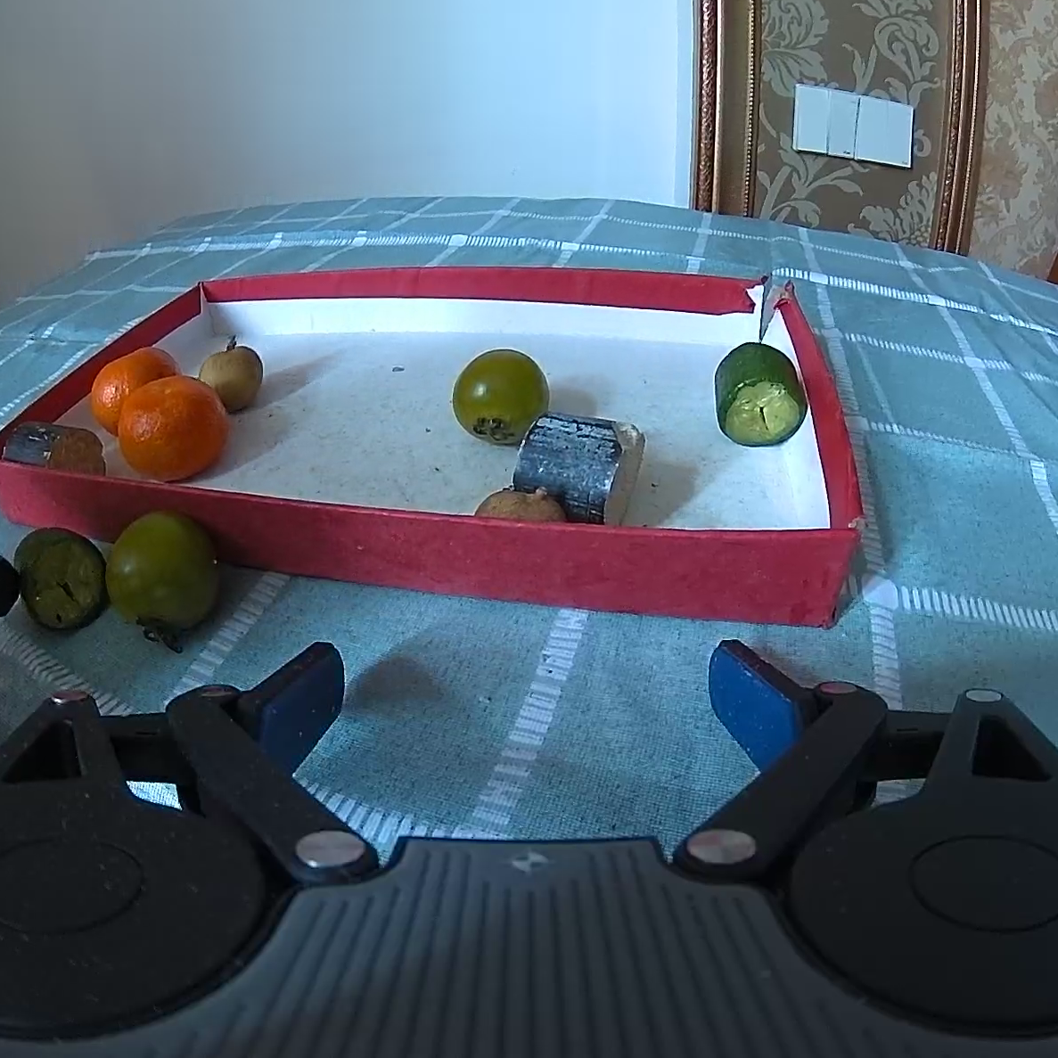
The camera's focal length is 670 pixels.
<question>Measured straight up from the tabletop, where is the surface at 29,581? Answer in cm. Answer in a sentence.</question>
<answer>It's 2 cm up.</answer>
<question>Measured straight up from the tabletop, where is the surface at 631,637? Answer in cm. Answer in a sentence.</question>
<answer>It's 0 cm up.</answer>
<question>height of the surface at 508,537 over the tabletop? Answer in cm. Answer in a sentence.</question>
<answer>It's 3 cm up.</answer>
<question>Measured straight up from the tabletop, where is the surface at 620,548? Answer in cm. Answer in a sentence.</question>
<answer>It's 3 cm up.</answer>
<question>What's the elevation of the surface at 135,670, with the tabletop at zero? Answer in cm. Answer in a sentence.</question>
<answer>It's 0 cm up.</answer>
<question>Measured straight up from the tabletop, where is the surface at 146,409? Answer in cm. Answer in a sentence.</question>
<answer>Its height is 3 cm.</answer>
